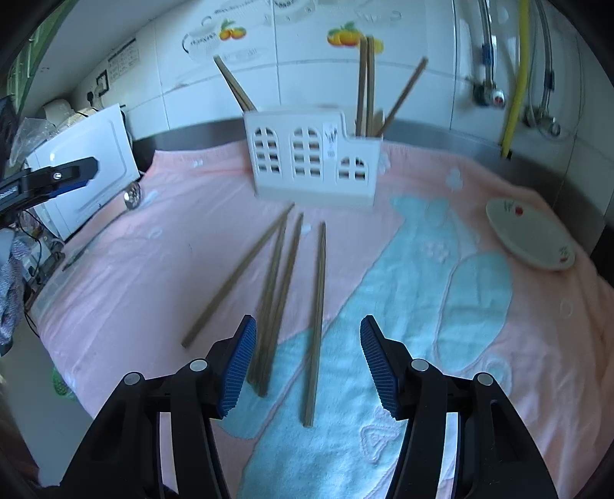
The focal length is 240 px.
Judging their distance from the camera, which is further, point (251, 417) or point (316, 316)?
point (316, 316)

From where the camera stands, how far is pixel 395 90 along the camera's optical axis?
0.316 metres

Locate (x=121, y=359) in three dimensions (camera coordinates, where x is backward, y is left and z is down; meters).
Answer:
(-0.169, 0.187, 0.100)

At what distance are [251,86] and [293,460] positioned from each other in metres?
0.565

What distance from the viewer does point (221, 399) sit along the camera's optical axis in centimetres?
6.5

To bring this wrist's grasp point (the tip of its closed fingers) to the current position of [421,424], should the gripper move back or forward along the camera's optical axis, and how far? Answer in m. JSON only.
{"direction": "back", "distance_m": 0.081}

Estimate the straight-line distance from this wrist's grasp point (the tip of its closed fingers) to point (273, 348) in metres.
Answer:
0.073

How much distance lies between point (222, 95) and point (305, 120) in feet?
0.967

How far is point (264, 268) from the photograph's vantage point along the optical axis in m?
0.254

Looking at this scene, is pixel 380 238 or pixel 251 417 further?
pixel 380 238

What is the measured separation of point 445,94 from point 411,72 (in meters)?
0.072

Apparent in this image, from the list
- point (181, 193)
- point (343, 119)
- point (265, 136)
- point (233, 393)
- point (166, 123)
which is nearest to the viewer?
point (233, 393)

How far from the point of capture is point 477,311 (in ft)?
0.630

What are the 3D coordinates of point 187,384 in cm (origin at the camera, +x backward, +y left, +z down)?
(-6.3, 3.9, 4.1)

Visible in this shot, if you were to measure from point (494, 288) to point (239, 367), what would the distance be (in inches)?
10.86

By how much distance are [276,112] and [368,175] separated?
149mm

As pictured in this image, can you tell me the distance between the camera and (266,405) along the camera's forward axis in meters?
0.151

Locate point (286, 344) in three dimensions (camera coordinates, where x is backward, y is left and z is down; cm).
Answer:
(-18.9, 1.7, 7.0)

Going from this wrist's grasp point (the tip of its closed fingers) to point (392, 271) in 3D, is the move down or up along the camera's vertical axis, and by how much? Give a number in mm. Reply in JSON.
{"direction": "up", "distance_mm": 26}

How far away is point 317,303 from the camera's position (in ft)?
0.719

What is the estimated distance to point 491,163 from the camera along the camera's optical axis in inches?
12.26

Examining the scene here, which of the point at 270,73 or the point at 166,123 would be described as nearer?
the point at 270,73

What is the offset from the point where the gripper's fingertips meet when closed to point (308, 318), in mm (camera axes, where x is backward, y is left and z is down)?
(-78, -1, 15)

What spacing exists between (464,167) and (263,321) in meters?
0.416

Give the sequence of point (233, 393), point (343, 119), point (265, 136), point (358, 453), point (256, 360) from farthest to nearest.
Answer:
point (265, 136)
point (343, 119)
point (256, 360)
point (358, 453)
point (233, 393)

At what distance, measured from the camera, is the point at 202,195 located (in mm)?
394

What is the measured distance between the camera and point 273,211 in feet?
1.105
